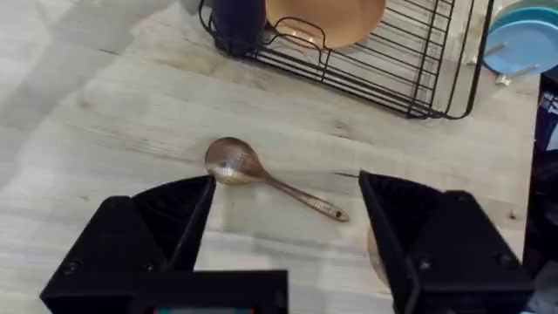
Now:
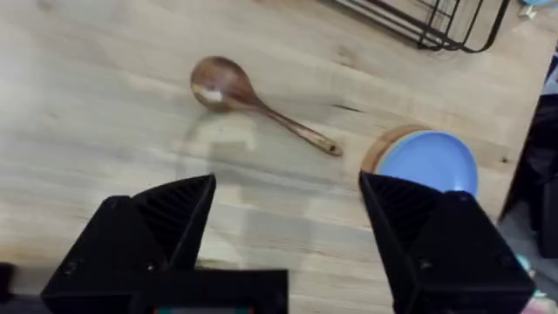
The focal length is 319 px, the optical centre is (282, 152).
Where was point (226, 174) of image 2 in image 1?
[240, 244]
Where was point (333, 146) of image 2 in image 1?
[339, 212]
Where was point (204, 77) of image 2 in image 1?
[217, 155]
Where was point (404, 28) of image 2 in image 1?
[391, 102]
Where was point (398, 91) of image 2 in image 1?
[394, 156]
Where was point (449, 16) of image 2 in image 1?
[431, 88]
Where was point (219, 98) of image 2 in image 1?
[230, 173]
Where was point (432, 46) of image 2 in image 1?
[419, 115]
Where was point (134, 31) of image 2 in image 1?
[157, 121]
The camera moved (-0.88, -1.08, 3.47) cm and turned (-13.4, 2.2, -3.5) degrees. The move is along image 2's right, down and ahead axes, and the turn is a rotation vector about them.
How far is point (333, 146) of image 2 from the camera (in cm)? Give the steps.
Same point in image 1: (339, 212)
Lens distortion: small
With the camera's turn undone = (339, 212) rotated by (13.4, -2.2, 3.5) degrees = (324, 140)
Disparity in x = 324 − 333 = -9 px, too small to triangulate
Estimated depth ≈ 47.3 cm
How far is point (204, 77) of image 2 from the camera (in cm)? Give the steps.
Same point in image 1: (217, 155)
Lens distortion: small
With the camera's turn undone = (217, 155) rotated by (13.4, -2.2, 3.5) degrees = (204, 74)
Disparity in y = 74 − 77 = -3 px, too small to triangulate
Estimated depth ≈ 41.4 cm
